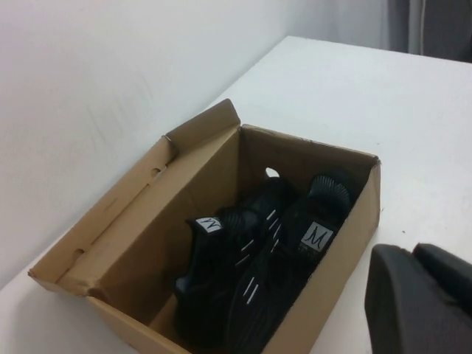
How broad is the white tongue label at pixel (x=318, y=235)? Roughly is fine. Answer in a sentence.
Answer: My estimate is 1in.
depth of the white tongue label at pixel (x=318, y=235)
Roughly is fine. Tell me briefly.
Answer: Roughly 19in from the viewpoint.
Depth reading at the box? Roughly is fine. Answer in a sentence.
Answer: Its depth is about 21in.
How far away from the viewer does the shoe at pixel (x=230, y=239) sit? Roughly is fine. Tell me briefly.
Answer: About 22in from the camera.
